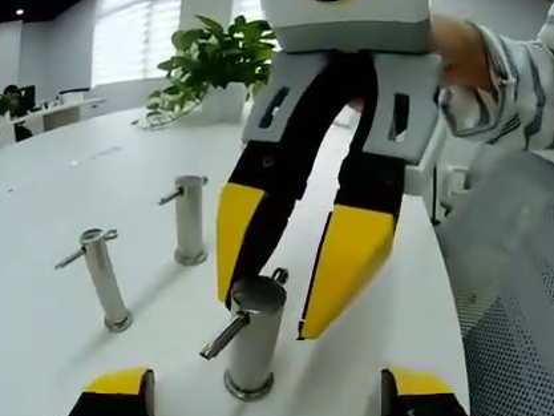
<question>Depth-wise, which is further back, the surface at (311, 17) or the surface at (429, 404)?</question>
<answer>The surface at (311, 17)</answer>
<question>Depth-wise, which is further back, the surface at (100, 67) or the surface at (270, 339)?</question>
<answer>The surface at (100, 67)</answer>
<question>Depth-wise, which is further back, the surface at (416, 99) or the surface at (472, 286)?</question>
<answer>The surface at (472, 286)</answer>
